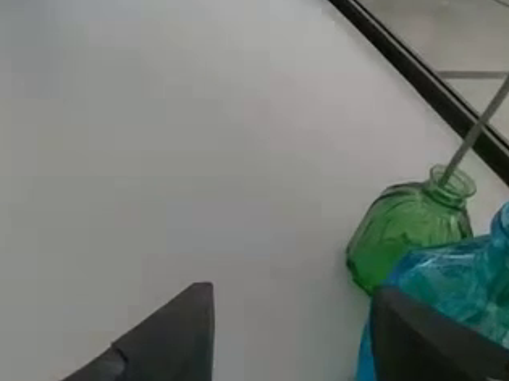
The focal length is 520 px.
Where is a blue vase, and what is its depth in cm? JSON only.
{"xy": [487, 280], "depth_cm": 19.6}
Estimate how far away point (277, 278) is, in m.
0.310
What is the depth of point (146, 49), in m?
0.448
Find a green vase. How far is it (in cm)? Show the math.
Location: (417, 218)
Edge pixels: (345, 259), (473, 187)
Span in pixels = √((473 − 345)² + (259 − 187)²) = 147 px
True span ≈ 8.6 cm
Depth = focal length × true span ÷ span in pixels = 520 × 8.6 ÷ 147 = 30.4 cm
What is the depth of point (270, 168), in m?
0.379
